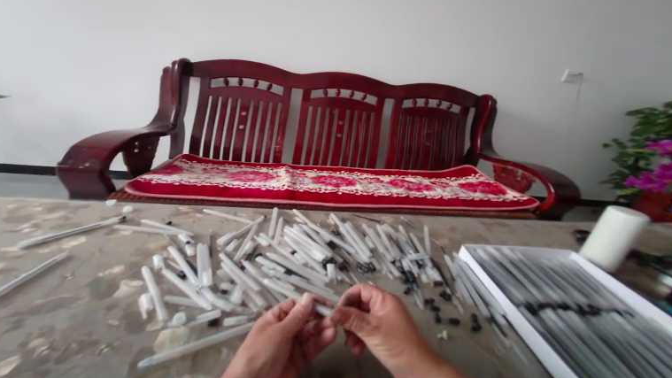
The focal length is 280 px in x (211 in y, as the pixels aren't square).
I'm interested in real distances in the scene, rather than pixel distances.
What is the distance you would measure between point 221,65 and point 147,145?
0.588 meters

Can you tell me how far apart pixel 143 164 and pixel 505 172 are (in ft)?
5.357

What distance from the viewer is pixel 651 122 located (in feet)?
5.296

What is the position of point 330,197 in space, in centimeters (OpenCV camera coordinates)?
(-1.9, 3.1, 104.8)

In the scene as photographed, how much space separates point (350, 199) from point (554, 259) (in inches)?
23.42

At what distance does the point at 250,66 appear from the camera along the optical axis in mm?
1221

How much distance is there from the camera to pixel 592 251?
0.645 meters

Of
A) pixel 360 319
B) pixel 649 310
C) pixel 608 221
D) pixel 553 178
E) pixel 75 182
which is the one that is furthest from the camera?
pixel 553 178

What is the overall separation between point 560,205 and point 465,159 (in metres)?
0.567

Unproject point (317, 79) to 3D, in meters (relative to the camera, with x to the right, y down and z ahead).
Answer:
(-0.091, -0.725, 1.273)

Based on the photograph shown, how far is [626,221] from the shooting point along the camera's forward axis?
589 millimetres

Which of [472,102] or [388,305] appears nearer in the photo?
[388,305]

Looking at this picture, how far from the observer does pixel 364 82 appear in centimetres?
131.4

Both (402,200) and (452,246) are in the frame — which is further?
(402,200)

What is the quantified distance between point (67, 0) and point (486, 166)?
8.294 ft

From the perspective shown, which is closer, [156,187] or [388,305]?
[388,305]

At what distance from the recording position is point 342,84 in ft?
4.320

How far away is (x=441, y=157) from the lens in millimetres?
1580

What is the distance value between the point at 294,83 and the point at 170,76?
1.829 feet

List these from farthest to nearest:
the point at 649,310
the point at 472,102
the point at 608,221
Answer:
1. the point at 472,102
2. the point at 608,221
3. the point at 649,310

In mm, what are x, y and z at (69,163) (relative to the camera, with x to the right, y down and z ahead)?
(-799, -103, 837)

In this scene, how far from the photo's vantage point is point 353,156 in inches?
57.37

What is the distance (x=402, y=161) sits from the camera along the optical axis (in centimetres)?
154.7
